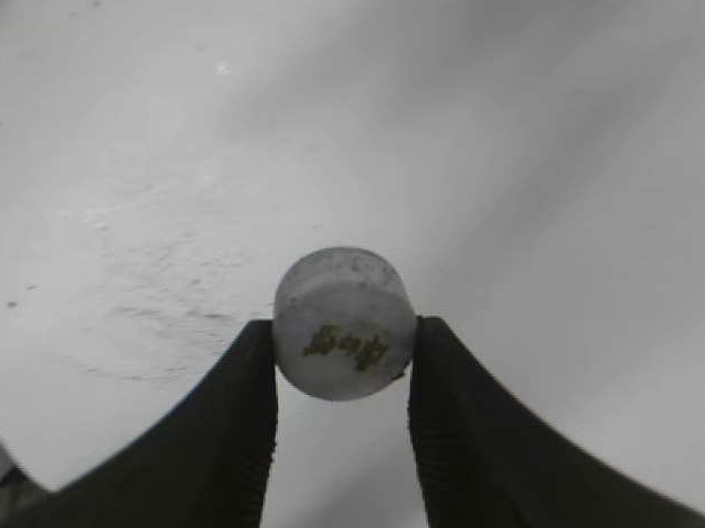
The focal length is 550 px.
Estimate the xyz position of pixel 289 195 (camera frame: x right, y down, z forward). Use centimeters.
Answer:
(-2.6, -2.8, 22.8)

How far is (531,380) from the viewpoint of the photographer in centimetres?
27.1

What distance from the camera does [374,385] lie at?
11.2 cm

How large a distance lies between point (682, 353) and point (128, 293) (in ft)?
0.842

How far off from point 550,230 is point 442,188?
0.168ft

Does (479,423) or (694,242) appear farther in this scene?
(694,242)

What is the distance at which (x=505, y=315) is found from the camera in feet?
0.836

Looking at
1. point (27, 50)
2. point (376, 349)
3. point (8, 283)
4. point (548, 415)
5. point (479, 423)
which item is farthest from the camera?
point (548, 415)

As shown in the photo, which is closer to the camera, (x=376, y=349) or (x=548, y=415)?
(x=376, y=349)

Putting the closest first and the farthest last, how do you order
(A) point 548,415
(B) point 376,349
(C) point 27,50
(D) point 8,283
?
(B) point 376,349, (C) point 27,50, (D) point 8,283, (A) point 548,415

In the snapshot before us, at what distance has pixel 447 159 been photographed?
0.223m

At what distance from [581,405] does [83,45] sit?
0.269m

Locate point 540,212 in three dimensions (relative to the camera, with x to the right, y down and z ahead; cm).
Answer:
(7.9, -2.2, 23.4)

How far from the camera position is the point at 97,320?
25.0cm

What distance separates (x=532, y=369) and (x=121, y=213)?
0.651 ft

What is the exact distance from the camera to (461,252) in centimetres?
24.1

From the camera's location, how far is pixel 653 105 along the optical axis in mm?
217

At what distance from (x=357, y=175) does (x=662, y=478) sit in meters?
0.233

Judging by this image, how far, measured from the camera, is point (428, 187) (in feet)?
0.749

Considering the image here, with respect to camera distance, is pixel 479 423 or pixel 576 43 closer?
pixel 479 423

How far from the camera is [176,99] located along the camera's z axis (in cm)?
21.0

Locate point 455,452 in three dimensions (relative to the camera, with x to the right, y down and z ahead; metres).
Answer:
(0.014, 0.026, 0.079)

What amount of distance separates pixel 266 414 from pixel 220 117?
0.145 meters
